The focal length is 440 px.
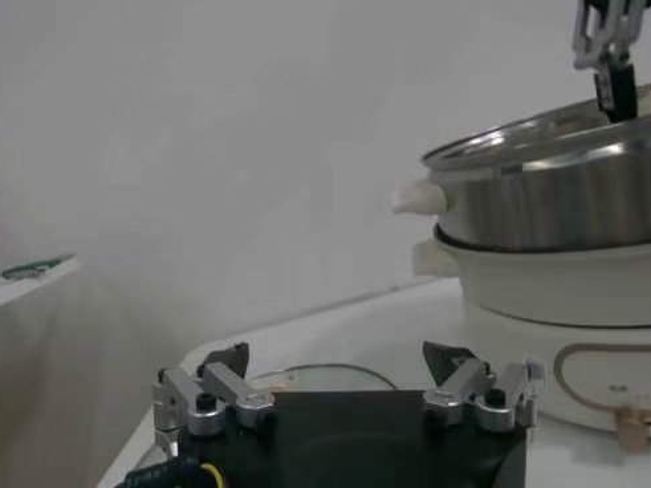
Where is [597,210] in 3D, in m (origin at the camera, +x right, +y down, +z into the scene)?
(0.164, -0.020, 0.265)

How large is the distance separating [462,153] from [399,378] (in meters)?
0.25

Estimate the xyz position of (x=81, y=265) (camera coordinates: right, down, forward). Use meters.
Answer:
(-0.424, 0.038, 0.741)

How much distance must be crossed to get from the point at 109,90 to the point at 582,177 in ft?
2.21

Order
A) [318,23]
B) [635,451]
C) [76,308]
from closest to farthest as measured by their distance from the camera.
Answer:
[635,451], [318,23], [76,308]

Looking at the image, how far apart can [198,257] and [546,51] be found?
62.5 centimetres

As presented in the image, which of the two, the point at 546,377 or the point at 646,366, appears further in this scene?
the point at 546,377

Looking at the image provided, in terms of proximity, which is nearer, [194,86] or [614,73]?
[614,73]

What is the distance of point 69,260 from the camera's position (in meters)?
0.61

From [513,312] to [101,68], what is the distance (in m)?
0.68

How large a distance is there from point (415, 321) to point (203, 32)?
1.729 feet

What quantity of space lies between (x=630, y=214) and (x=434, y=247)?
6.65 inches

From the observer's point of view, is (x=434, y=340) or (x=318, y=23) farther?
(x=318, y=23)

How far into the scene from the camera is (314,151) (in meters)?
0.69

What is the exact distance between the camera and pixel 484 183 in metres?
0.31

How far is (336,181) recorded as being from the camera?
2.280 feet

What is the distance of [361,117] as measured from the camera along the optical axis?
0.67 meters

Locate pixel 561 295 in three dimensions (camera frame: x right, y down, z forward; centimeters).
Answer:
(16.1, 3.5, 29.9)

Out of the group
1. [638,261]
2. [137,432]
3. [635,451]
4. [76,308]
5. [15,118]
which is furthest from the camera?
[76,308]

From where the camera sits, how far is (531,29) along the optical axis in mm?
636

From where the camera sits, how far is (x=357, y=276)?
0.73 meters

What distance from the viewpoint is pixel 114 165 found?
0.70 m

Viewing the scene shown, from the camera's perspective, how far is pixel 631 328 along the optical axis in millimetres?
282
